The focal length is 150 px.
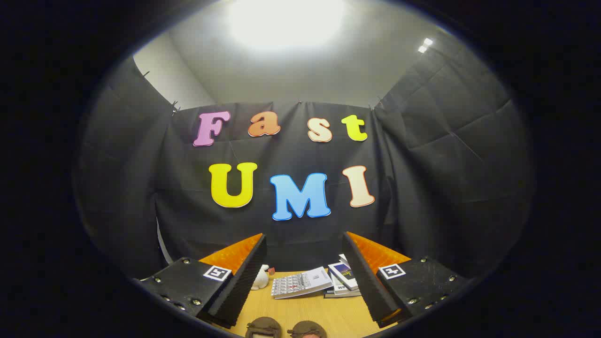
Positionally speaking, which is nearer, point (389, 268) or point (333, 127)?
point (389, 268)

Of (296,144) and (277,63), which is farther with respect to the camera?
(277,63)

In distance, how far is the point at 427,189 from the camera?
1.979 feet

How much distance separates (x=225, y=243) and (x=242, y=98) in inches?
100.92

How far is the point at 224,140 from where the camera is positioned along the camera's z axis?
0.926 metres

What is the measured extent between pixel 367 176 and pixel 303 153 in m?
0.453

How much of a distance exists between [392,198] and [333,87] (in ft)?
7.179

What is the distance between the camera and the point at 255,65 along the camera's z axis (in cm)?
160.4

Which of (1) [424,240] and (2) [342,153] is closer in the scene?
(1) [424,240]

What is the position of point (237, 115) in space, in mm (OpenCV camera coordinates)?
(-497, -506, 993)

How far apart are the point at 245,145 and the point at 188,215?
0.653 m

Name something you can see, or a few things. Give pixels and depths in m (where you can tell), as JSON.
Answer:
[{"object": "pale wooden counter", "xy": [309, 307]}, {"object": "open booklet", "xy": [302, 283], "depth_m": 0.448}, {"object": "small white figurine", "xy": [261, 279], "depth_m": 0.481}]

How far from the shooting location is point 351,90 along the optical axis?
7.023 ft

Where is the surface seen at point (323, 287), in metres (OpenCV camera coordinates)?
(0.065, 0.447, 0.396)

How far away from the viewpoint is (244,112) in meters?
1.009

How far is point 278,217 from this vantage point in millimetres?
837

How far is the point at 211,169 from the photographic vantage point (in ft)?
2.810

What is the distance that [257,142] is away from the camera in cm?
95.5
